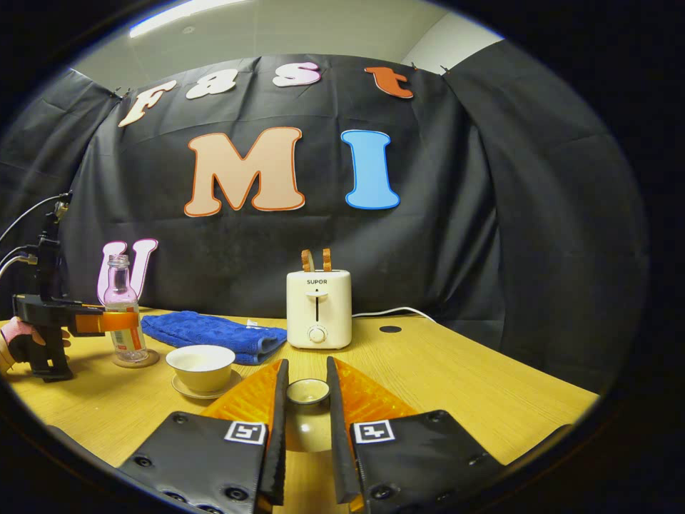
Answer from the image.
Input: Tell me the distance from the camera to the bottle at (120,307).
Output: ~219 mm.
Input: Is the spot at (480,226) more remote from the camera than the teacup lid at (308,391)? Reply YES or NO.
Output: YES.
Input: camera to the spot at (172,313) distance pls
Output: ~448 mm.
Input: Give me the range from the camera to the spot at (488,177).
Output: ~601 mm.
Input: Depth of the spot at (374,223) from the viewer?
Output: ~673 mm.
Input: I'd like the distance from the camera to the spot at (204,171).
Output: ~602 mm.
